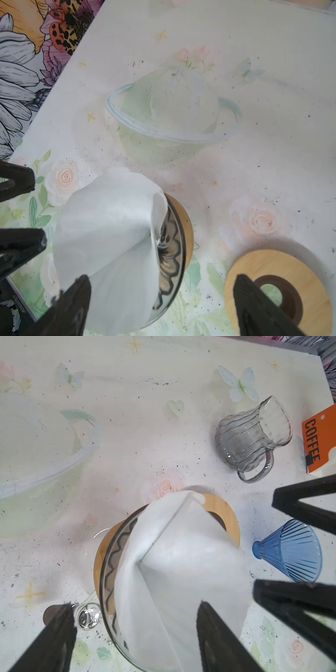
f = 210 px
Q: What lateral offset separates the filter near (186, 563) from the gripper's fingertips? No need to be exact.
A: The left-right offset of the filter near (186, 563) with respect to the end effector is 42 millimeters to the right.
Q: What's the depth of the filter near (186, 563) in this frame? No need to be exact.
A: Relative to the camera, the filter near (186, 563) sits at a depth of 177 millimeters.
